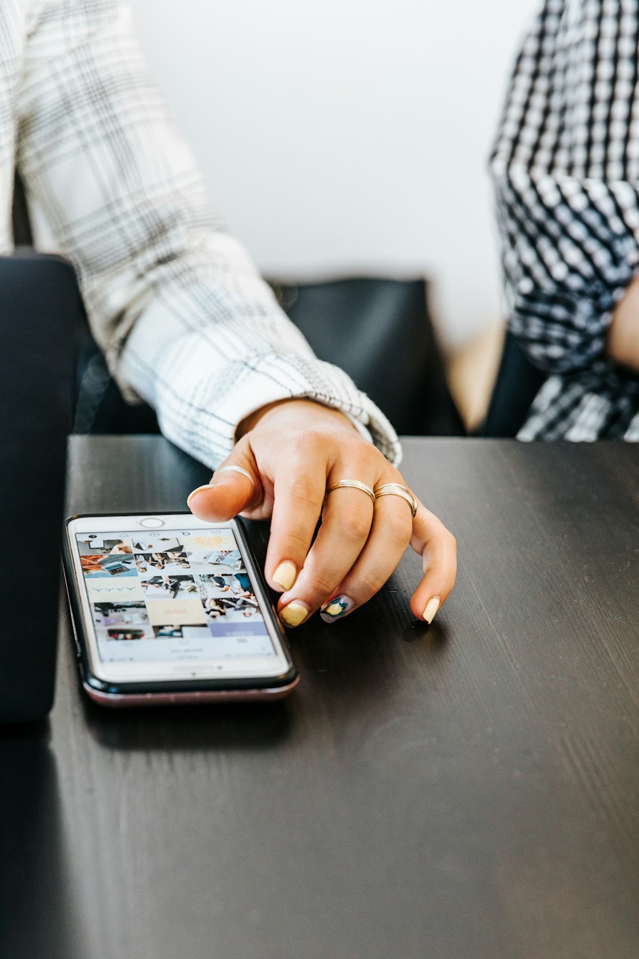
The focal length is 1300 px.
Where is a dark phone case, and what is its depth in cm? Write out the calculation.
Pixel: (180, 686)
Opposite edges: (73, 621), (285, 694)
Size in pixels = sqrt((285 - 73)^2 + (694 - 621)^2) = 224 px
Physical size ≈ 7.7 cm
Distance = focal length * physical size / size in pixels = 1300 * 7.7 / 224 = 44.7 cm
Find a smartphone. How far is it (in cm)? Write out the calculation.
Pixel: (172, 613)
Opposite edges: (64, 548), (294, 686)
Size in pixels = sqrt((294 - 64)^2 + (686 - 548)^2) = 268 px
Physical size ≈ 9.8 cm
Distance = focal length * physical size / size in pixels = 1300 * 9.8 / 268 = 47.5 cm
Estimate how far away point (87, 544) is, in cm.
51.5
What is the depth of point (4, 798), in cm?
41.3
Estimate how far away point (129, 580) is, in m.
0.491
